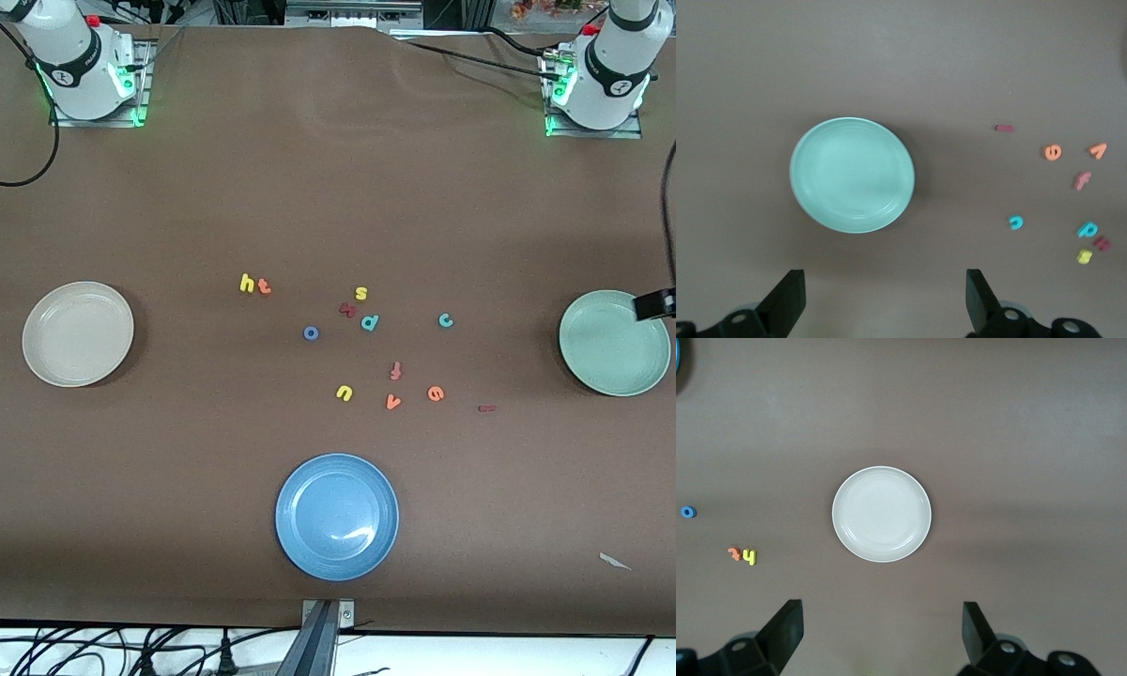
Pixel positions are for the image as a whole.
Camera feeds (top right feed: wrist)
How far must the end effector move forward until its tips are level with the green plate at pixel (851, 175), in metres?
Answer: about 0.296 metres
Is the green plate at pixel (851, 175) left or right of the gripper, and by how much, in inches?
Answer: left by 3.0 inches
